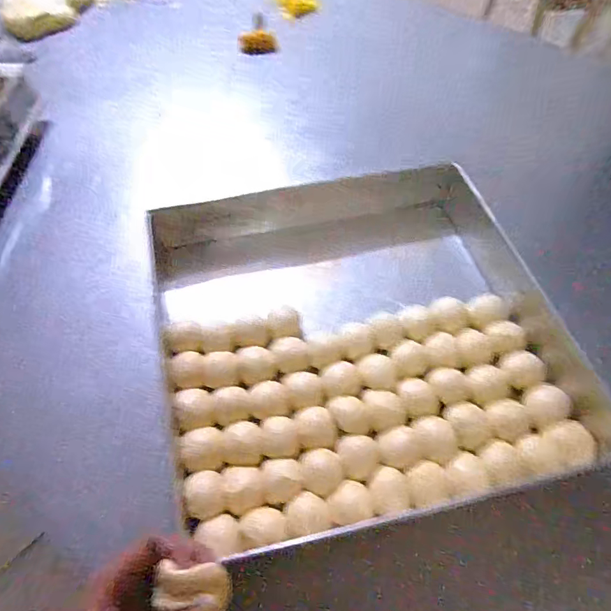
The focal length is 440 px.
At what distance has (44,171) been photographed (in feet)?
2.24

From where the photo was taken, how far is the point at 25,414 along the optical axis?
589 millimetres

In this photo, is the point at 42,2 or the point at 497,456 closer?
the point at 497,456

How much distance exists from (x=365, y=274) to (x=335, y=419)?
220 millimetres

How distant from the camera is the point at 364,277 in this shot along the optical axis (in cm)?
58.3

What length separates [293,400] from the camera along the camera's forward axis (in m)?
0.46

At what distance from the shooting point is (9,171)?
2.093ft

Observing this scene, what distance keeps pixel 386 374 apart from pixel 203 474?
0.706 feet

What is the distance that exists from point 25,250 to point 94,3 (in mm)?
669

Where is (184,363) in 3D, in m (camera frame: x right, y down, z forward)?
(-0.128, 0.064, 0.456)

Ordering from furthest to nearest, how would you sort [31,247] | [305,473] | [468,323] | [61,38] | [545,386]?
1. [61,38]
2. [31,247]
3. [468,323]
4. [545,386]
5. [305,473]

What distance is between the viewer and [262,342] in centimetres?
49.7

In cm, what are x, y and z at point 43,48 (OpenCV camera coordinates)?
(-48.4, -46.7, 86.1)

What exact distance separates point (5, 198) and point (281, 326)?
1.446 feet

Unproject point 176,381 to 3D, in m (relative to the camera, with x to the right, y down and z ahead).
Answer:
(-0.132, 0.080, 0.439)

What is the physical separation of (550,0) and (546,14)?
0.110 feet

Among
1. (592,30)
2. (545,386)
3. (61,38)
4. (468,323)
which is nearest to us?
(545,386)

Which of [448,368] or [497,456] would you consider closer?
[497,456]

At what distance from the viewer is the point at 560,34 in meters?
1.46

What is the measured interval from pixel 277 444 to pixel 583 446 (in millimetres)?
291

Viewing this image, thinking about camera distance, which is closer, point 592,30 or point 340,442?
point 340,442

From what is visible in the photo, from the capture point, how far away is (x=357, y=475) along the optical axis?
40.2 centimetres

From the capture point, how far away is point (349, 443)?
417mm
